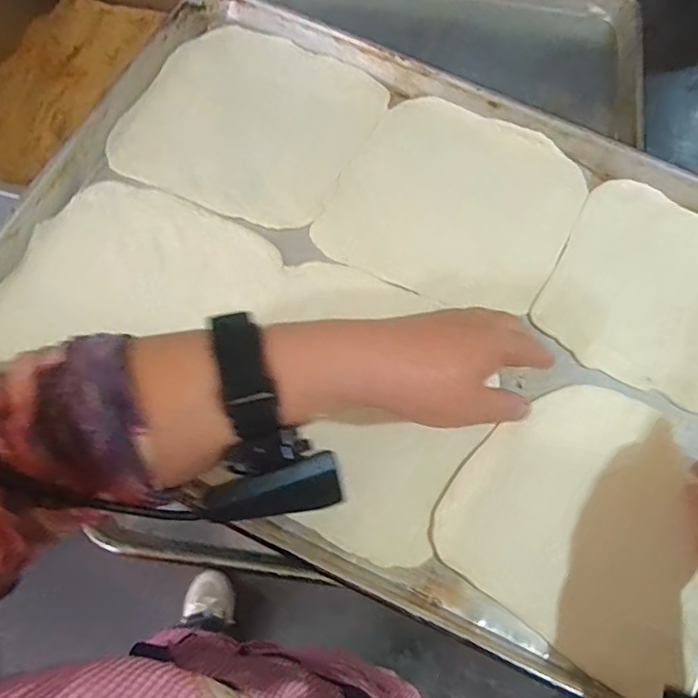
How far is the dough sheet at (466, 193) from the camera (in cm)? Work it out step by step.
Edge pixels: (349, 163), (563, 249)
True size ≈ 19.1 cm
Size in the image = √((563 - 349)² + (249 - 163)²) = 231 px
Focal length ≈ 550 px
Depth = focal length · true size / size in the image = 550 · 19.1 / 231 = 45.5 cm
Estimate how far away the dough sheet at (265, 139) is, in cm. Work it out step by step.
Edge pixels: (149, 83), (349, 163)
True size ≈ 18.4 cm
Size in the image = √((349 - 149)² + (163 - 83)²) = 215 px
Depth = focal length · true size / size in the image = 550 · 18.4 / 215 = 47.1 cm
